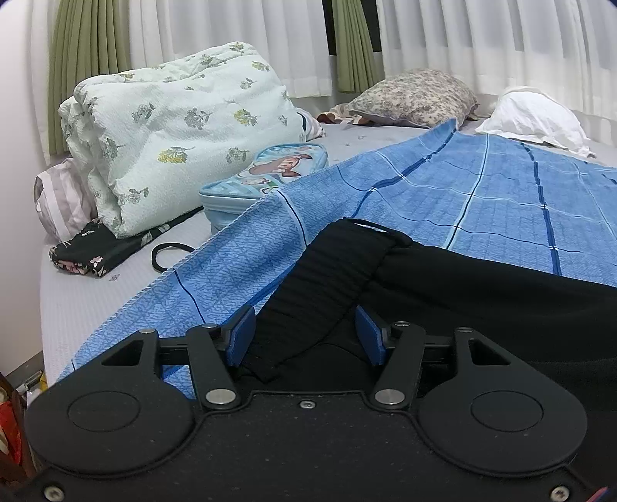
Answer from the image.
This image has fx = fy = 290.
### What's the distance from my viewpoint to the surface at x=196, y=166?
0.379 m.

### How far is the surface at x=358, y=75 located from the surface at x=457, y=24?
0.681 m.

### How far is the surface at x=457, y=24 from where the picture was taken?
1.058 m.

